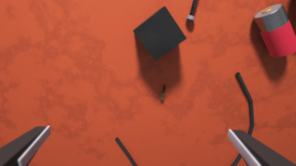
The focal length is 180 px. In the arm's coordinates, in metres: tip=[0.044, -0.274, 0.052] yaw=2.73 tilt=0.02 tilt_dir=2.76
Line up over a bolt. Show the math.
Bolt: at (163, 92)
Going straight down, the gripper lands at: (137, 76)
Gap right in the image ≈ 0.033 m
Gap up in the image ≈ -0.020 m
Image right, in the arm's axes = (cos(yaw), sin(yaw)) = (cos(2.73), sin(2.73)) = (-0.916, 0.400)
Image up, in the arm's axes = (-sin(yaw), cos(yaw)) = (-0.400, -0.916)
Move = gap right · image right + gap up · image up = 0.033 · (-0.916, 0.400) + (-0.020) · (-0.400, -0.916) = (-0.022, 0.032) m
New position = tip + move = (0.044, -0.274) + (-0.022, 0.032) = (0.022, -0.242) m
Distance to move = √((-0.022)² + 0.032²) = 0.039 m
Already lined up (within 0.02 m)? 0.039 ≥ 0.02, so no
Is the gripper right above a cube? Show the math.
Cube: at (160, 33)
Going straight down, the gripper lands at: (137, 76)
Gap right in the image ≈ 0.021 m
Gap up in the image ≈ 0.054 m
Image right, in the arm's axes = (cos(yaw), sin(yaw)) = (cos(2.73), sin(2.73)) = (-0.916, 0.400)
Image up, in the arm's axes = (-sin(yaw), cos(yaw)) = (-0.400, -0.916)
Move = gap right · image right + gap up · image up = 0.021 · (-0.916, 0.400) + 0.054 · (-0.400, -0.916) = (-0.041, -0.041) m
New position = tip + move = (0.044, -0.274) + (-0.041, -0.041) = (0.003, -0.315) m
Distance to move = √((-0.041)² + (-0.041)²) = 0.058 m
Lined up (within 0.02 m)? 0.058 ≥ 0.02, so no
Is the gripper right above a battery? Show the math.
Battery: at (276, 30)
Going straight down, the gripper lands at: (137, 76)
Gap right in the image ≈ 0.140 m
Gap up in the image ≈ 0.057 m
Image right, in the arm's axes = (cos(yaw), sin(yaw)) = (cos(2.73), sin(2.73)) = (-0.916, 0.400)
Image up, in the arm's axes = (-sin(yaw), cos(yaw)) = (-0.400, -0.916)
Move = gap right · image right + gap up · image up = 0.140 · (-0.916, 0.400) + 0.057 · (-0.400, -0.916) = (-0.151, 0.004) m
New position = tip + move = (0.044, -0.274) + (-0.151, 0.004) = (-0.107, -0.270) m
Distance to move = √((-0.151)² + 0.004²) = 0.151 m
Lined up (within 0.02 m)? 0.151 ≥ 0.02, so no
